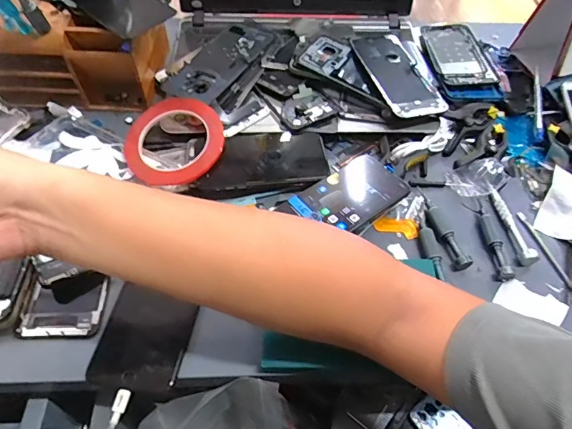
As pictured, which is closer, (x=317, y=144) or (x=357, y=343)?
(x=357, y=343)

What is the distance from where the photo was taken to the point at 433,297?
31.7cm

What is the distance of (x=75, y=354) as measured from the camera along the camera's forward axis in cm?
38.7

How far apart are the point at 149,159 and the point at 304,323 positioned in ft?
0.95

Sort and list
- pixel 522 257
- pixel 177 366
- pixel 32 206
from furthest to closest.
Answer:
pixel 522 257 → pixel 177 366 → pixel 32 206

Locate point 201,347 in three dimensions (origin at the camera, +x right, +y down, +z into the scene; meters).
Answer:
(-0.076, 0.121, 0.398)

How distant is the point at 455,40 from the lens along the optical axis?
0.63 m

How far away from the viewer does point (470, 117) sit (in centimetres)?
52.8

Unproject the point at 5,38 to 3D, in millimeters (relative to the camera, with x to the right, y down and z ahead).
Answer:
(-309, -193, 494)

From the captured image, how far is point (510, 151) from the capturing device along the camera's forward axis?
0.54 m

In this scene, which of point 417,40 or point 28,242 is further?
point 417,40

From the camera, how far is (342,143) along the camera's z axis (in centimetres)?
53.6

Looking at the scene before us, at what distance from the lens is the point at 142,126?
1.686ft

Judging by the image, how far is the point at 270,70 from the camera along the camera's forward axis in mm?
573

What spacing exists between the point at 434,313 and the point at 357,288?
0.189ft

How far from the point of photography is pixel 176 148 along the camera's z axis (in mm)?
525

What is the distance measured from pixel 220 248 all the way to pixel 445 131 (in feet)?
1.19

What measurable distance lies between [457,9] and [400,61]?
2.36m

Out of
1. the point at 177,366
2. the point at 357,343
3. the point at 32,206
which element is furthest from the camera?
the point at 177,366

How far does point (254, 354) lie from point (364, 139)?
29.1 cm

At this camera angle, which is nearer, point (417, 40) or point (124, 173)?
point (124, 173)

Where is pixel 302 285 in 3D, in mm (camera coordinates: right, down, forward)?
(12, 51, 311)

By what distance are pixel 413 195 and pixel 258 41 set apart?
29.2 cm
